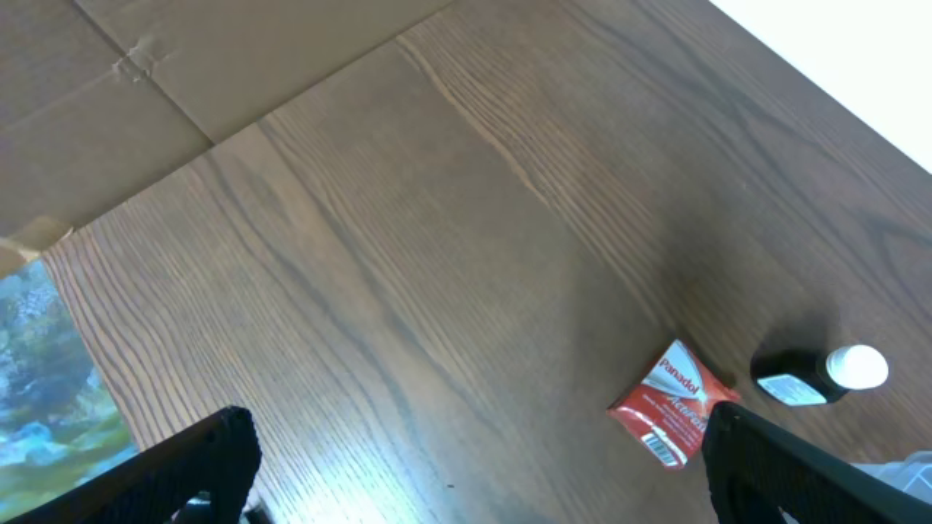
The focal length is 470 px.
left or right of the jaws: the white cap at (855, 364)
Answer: right
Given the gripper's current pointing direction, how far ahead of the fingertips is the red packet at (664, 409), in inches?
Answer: roughly 9.1 in
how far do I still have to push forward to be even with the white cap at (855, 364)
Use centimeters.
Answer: roughly 19.8 cm
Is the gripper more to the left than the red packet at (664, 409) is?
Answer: yes
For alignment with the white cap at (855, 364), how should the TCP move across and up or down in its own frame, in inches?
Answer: right by 10.8 in, down by 5.5 in
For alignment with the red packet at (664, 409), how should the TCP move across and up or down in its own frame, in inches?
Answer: right by 6.4 in, down by 8.4 in
